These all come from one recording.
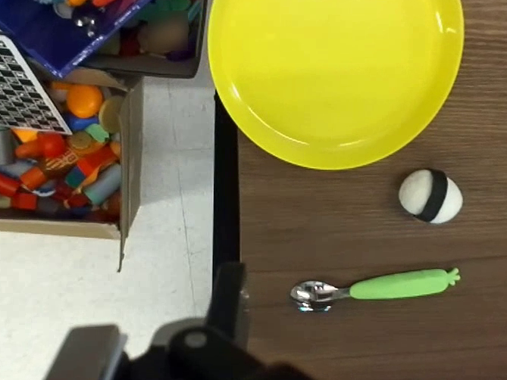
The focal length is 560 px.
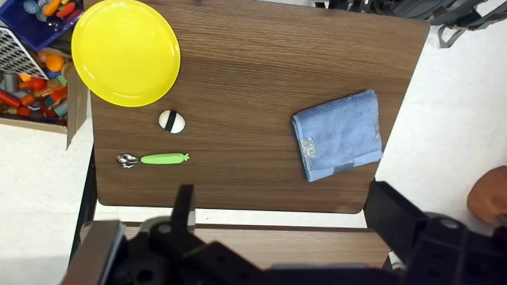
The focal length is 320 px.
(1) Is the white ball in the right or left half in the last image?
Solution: Left
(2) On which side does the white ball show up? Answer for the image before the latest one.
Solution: Right
